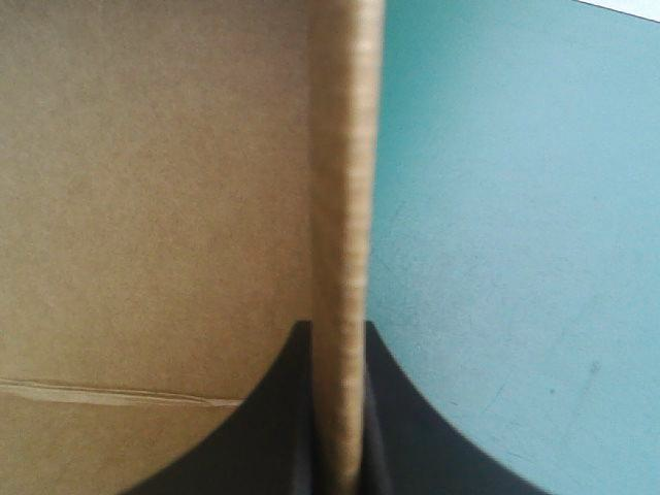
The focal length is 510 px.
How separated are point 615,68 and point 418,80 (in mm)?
186

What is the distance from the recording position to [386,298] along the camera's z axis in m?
0.431

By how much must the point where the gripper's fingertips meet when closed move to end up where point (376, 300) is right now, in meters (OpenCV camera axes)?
(0.039, 0.033, 0.309)

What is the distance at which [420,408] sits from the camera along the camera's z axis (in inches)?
3.25

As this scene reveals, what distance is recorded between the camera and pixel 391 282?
436 millimetres

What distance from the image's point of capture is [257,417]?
0.079 meters

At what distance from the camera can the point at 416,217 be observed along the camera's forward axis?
0.457 meters

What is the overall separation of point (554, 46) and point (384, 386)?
1.690ft

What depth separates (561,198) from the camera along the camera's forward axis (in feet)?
1.469

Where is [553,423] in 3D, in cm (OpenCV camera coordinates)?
(16.6, 14.8, 38.1)

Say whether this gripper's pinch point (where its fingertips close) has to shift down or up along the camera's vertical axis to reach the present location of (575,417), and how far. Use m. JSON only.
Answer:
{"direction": "down", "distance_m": 0.111}

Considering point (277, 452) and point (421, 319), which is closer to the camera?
point (277, 452)

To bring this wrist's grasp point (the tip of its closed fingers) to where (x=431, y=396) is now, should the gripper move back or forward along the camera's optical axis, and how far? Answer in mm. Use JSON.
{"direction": "forward", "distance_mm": 276}

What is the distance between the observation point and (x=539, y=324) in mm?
409

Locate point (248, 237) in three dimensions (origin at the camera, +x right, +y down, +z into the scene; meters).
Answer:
(-0.027, 0.005, 0.170)

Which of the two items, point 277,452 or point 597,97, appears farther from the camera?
point 597,97

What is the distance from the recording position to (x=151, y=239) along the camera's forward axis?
0.174m

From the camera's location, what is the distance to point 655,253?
1.378 feet

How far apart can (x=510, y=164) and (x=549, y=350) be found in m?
0.166

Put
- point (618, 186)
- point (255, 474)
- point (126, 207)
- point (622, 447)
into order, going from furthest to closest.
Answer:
1. point (618, 186)
2. point (622, 447)
3. point (126, 207)
4. point (255, 474)

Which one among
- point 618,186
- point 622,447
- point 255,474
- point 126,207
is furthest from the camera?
point 618,186

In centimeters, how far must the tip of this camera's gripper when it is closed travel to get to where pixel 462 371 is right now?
31.0

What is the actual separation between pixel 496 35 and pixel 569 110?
0.111 metres

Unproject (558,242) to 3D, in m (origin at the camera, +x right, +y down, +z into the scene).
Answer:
(0.194, 0.016, 0.433)

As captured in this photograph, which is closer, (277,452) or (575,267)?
(277,452)

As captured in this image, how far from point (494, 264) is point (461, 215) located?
5.2 cm

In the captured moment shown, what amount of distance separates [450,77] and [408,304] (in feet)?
0.772
